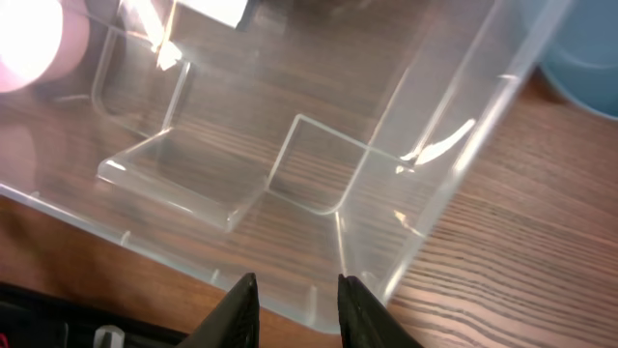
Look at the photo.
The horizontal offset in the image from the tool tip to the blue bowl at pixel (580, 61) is 9 inches to the right.
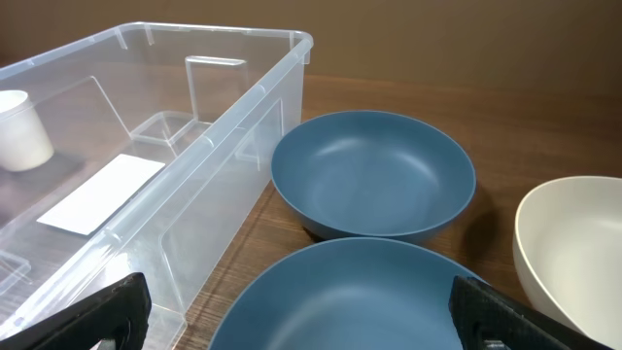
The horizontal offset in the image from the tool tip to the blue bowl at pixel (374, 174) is 3 inches to the right.
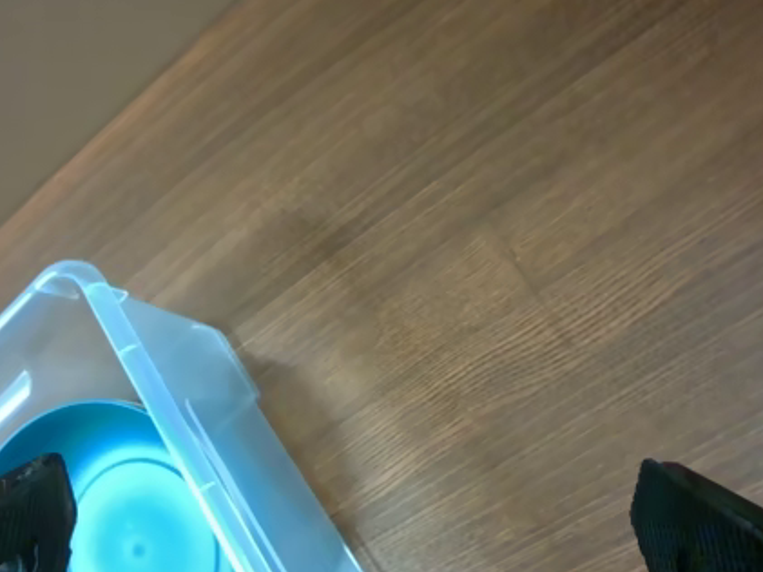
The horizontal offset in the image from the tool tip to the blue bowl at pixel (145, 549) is 6 inches to the left.
